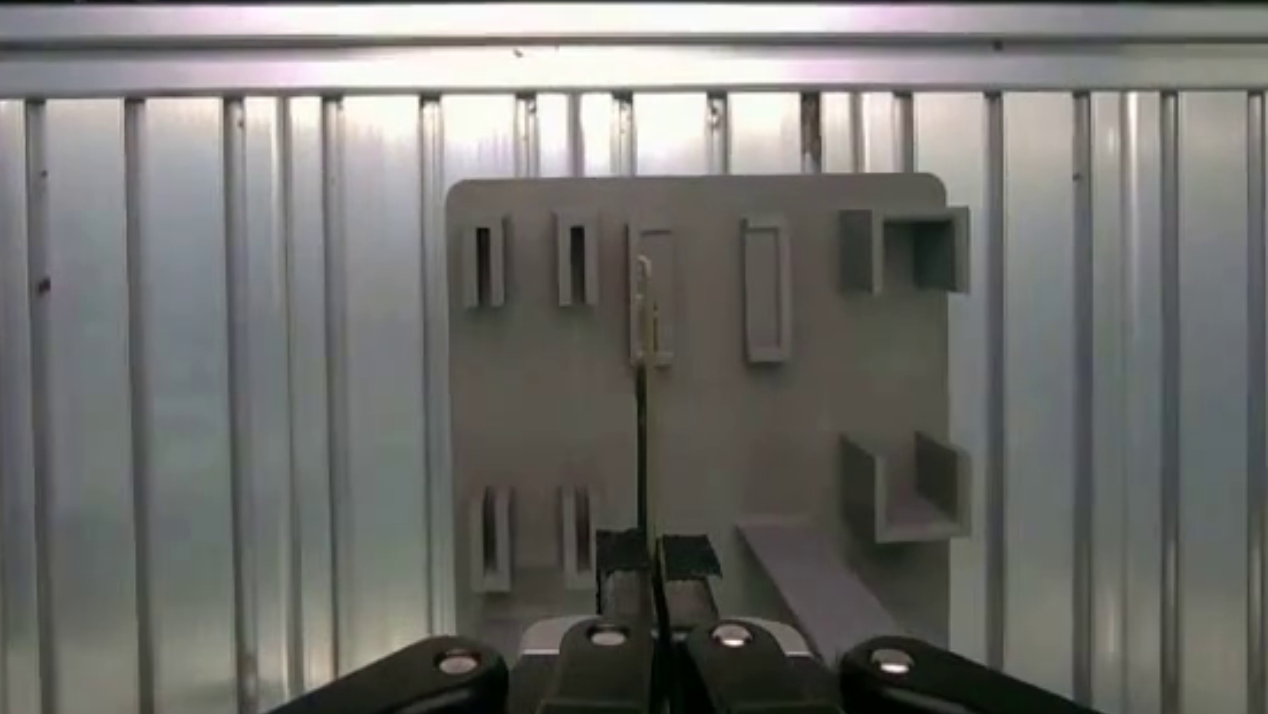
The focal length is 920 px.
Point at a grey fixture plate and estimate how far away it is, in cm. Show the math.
Pixel: (804, 376)
Opposite edges: (452, 414), (946, 406)
Size in pixels = √((946 − 452)² + (414 − 406)²) = 494 px
Actual size ≈ 20.6 cm
Depth = focal length × actual size / size in pixels = 920 × 20.6 / 494 = 38.4 cm
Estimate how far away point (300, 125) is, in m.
0.37
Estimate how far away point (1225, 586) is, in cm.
39.7
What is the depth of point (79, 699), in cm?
37.1
